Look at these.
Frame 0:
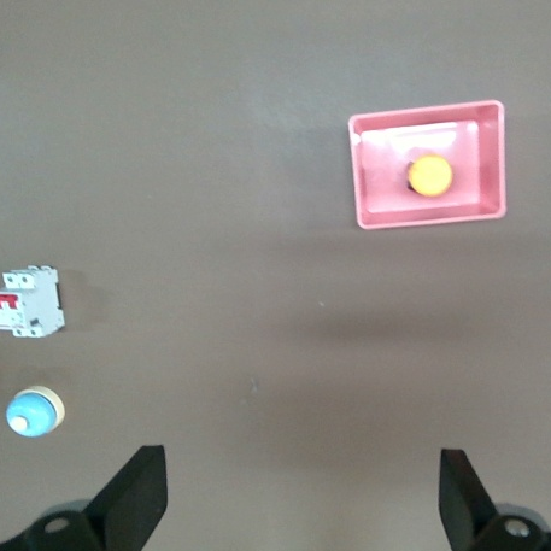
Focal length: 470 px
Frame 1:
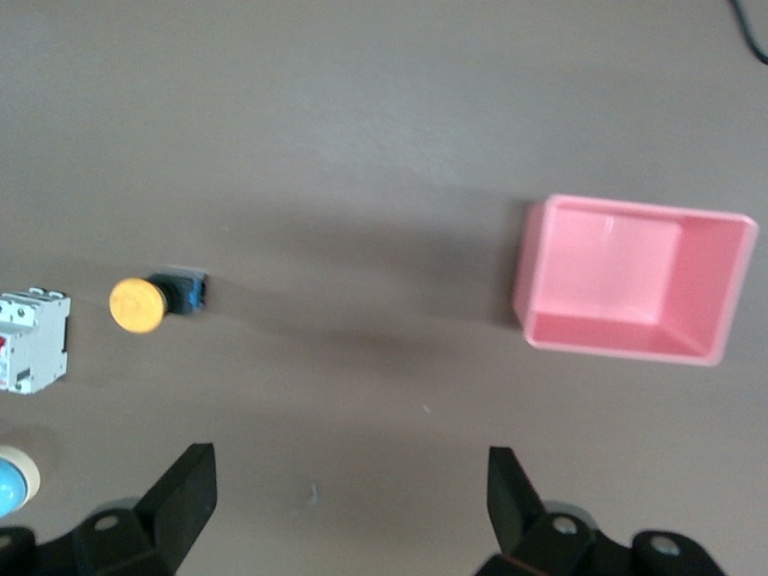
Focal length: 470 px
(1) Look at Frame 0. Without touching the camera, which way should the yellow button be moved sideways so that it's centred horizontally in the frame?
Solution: Left
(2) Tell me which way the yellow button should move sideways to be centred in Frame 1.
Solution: Right
